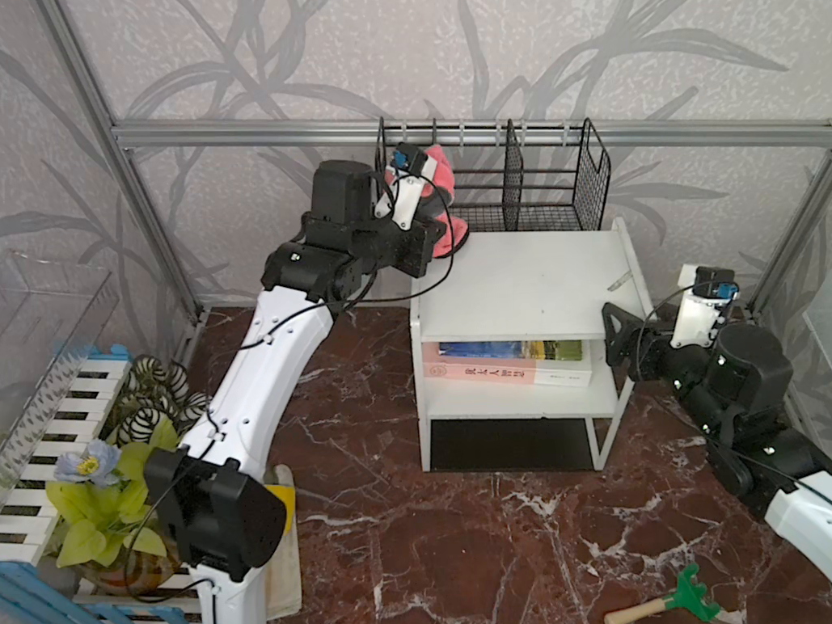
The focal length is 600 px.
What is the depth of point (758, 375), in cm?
53.1
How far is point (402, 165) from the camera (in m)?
0.681
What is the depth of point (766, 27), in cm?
86.5
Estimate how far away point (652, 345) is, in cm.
64.9
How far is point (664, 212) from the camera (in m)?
1.118
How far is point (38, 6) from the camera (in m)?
0.797
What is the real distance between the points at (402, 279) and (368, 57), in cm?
39.2
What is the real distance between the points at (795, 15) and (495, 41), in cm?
43.1
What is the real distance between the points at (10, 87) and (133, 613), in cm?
69.2
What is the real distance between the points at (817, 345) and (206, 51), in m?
1.013
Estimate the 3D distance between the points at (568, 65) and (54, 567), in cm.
93.3
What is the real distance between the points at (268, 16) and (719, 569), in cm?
103.8
